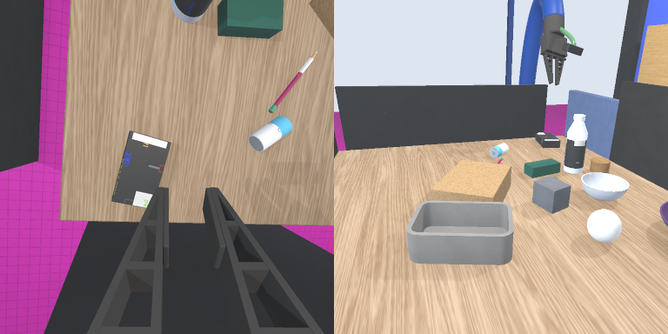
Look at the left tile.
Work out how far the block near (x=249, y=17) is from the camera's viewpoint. 281 mm
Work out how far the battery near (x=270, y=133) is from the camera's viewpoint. 313 mm
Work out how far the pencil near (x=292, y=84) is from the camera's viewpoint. 335 mm
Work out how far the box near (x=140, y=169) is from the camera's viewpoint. 280 mm
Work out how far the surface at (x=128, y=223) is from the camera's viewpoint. 717 mm
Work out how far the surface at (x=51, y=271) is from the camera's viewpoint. 925 mm
